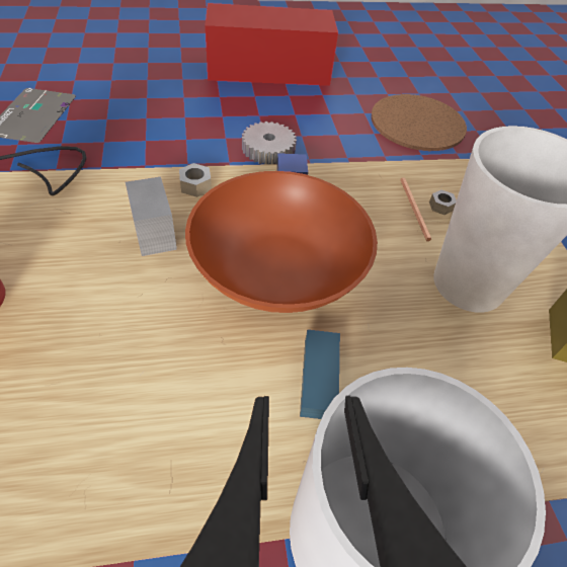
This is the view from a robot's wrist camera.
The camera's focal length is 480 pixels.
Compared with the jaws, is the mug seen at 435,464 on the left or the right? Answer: Right, as far as I can tell.
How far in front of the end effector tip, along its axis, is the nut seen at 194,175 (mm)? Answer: Estimated 302 millimetres.
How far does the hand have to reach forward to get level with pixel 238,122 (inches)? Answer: 15.6 inches along the approach axis.
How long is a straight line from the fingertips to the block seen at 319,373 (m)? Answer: Estimated at 0.148 metres.
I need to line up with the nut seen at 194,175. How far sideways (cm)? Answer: From here, 8.1 centimetres to the left.
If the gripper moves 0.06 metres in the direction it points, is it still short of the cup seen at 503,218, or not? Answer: Yep
